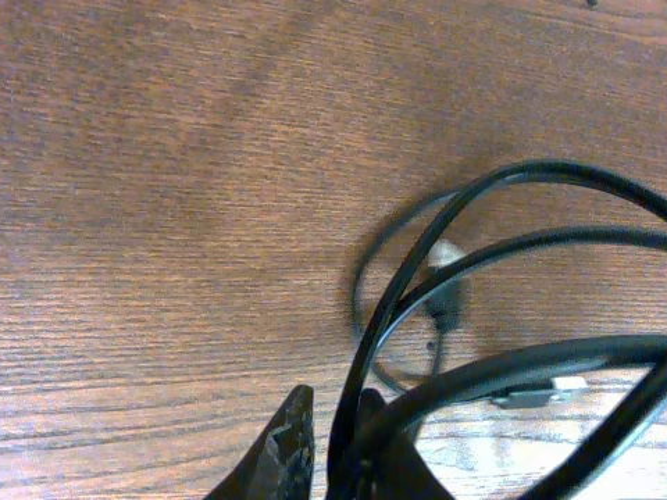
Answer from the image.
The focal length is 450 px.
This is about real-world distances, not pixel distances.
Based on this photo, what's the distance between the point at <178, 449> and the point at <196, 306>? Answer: roughly 46 mm
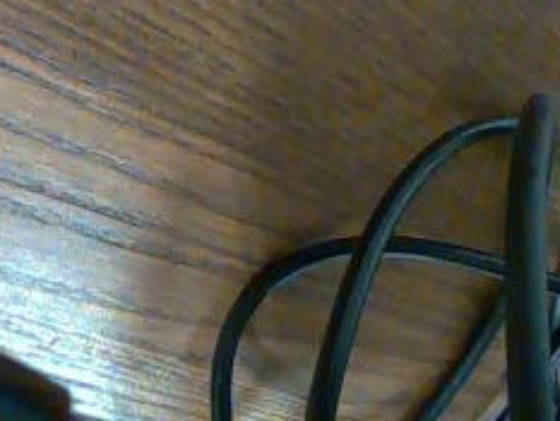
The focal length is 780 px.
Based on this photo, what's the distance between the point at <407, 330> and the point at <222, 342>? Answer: roughly 42 mm
